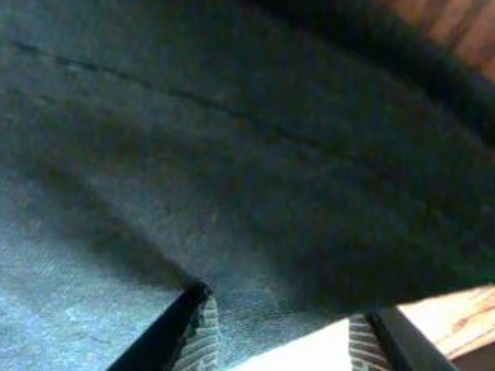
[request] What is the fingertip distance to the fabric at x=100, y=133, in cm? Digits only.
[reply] 5.3
